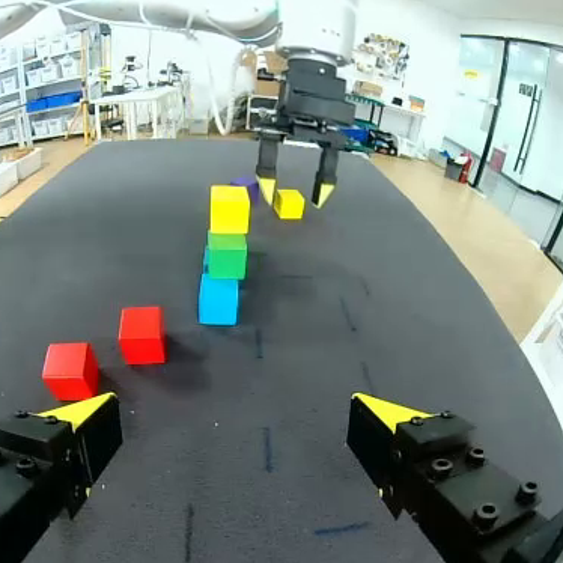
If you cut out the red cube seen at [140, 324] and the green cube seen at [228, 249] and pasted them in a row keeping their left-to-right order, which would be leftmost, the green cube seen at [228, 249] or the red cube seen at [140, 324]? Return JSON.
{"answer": "the red cube"}

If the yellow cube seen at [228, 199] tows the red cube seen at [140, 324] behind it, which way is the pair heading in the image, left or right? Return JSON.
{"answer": "right"}

